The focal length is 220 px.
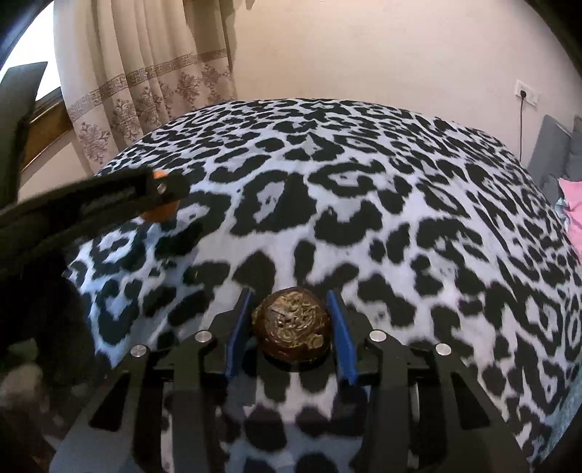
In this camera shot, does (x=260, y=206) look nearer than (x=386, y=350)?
No

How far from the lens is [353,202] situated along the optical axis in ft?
0.576

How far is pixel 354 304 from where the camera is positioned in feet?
0.414

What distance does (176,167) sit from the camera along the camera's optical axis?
0.239 meters

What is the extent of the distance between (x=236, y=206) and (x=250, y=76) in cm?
111.3

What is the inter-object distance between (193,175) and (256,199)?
0.089m

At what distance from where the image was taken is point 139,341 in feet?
0.381

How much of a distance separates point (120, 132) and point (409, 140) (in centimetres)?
70.8

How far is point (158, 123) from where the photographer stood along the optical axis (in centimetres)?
58.0

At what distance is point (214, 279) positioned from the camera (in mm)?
146

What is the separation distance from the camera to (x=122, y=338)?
0.383 feet

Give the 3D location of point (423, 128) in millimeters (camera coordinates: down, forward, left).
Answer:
(-175, 276, -215)

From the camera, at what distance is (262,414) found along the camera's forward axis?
0.090 meters

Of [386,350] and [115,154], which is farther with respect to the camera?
[115,154]

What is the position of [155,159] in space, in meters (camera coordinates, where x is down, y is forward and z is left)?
(-0.112, 0.265, 0.189)

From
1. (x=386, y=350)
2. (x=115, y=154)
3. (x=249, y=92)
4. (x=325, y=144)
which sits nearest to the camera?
(x=386, y=350)

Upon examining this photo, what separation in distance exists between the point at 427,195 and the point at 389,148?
0.089 m

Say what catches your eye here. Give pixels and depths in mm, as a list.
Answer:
- orange [160, 215]: 140 mm
- black-and-white cover [364, 200]: 175 mm
